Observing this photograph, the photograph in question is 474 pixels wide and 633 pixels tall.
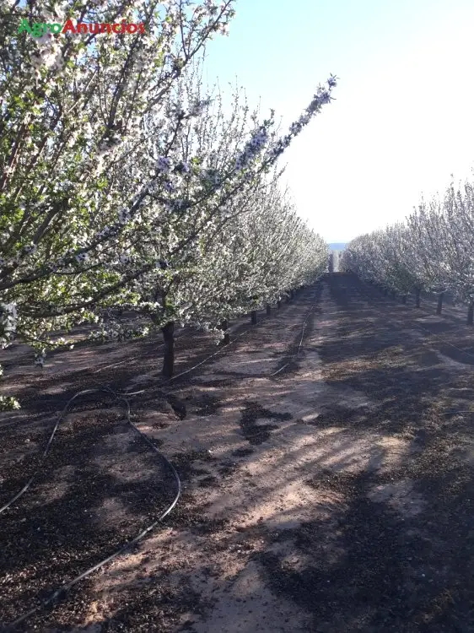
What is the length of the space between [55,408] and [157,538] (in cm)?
710

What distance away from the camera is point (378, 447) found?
1062 cm

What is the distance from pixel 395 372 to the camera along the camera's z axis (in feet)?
58.5

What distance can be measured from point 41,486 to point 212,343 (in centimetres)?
1485

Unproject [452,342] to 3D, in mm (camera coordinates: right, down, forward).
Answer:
(11513, 1374, 24047)

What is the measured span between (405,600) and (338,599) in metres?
0.85

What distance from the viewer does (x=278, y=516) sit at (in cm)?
772

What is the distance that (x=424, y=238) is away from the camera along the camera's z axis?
3534 cm

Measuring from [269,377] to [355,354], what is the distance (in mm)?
6497

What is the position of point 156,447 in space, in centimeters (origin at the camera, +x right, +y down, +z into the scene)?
(-186, 302, 1038)

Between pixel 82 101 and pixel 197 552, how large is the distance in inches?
270

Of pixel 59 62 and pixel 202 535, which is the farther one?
pixel 202 535

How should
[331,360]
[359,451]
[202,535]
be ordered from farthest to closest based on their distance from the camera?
[331,360] > [359,451] > [202,535]

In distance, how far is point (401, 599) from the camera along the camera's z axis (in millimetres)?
5816

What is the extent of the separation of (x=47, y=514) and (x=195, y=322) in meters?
8.34

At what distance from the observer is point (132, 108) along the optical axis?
6.57 m

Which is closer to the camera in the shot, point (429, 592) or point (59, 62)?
point (59, 62)

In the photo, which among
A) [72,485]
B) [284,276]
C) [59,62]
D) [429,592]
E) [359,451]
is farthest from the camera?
[284,276]

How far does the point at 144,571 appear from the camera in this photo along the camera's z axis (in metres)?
6.28

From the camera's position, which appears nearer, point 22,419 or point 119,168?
point 119,168

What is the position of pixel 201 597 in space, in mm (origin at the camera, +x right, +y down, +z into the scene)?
(-464, 3627, 5820)

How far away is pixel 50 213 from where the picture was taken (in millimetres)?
6133

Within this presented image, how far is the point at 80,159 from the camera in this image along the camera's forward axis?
237 inches
